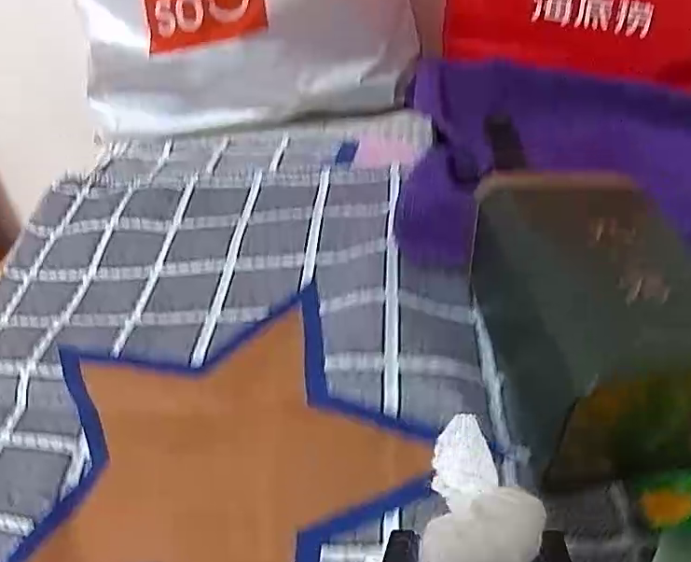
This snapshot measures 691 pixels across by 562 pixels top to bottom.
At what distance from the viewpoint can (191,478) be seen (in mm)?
200

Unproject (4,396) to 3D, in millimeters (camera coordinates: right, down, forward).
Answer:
(-164, 43, 233)

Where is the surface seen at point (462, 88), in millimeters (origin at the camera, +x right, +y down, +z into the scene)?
(80, -148, 411)

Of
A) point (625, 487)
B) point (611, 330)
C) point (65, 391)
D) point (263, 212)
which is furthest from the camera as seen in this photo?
point (263, 212)

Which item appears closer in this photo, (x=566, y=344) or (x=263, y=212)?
(x=566, y=344)

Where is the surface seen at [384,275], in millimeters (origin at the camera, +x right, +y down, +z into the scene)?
(18, -2, 272)

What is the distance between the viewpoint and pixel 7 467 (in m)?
0.204

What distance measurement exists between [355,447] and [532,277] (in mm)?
88

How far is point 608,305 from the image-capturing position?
0.171 m

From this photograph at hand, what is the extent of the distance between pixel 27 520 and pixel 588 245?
0.238 meters

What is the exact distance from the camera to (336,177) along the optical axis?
0.355 m

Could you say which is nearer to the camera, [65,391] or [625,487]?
[625,487]

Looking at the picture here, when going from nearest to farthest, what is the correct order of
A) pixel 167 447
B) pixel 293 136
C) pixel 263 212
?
pixel 167 447 → pixel 263 212 → pixel 293 136

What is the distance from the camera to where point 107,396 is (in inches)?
9.15

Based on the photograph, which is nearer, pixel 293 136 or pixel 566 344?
pixel 566 344

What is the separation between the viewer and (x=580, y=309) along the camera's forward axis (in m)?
0.171

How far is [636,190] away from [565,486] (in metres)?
0.135

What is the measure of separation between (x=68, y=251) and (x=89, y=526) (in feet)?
0.608

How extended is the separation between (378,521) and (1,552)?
5.87 inches

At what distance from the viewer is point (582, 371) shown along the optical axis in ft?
0.502

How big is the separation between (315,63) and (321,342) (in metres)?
0.223

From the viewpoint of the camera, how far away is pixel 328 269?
11.25 inches

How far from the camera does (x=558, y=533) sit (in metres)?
0.103
